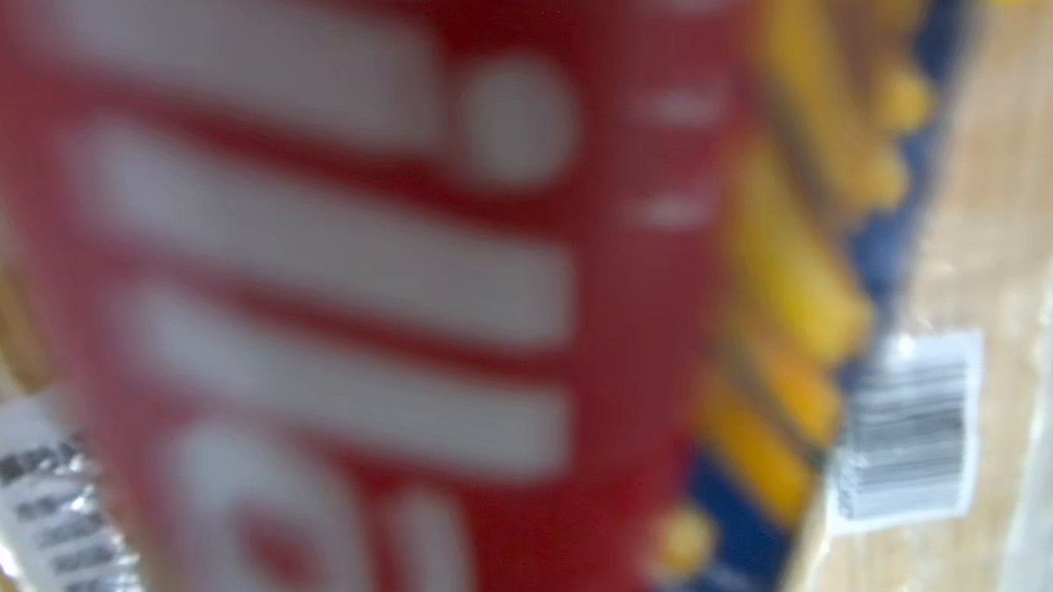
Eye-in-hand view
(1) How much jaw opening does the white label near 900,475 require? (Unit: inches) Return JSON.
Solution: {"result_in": 0.9}
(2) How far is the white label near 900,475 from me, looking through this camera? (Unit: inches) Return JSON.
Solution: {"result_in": 3.6}
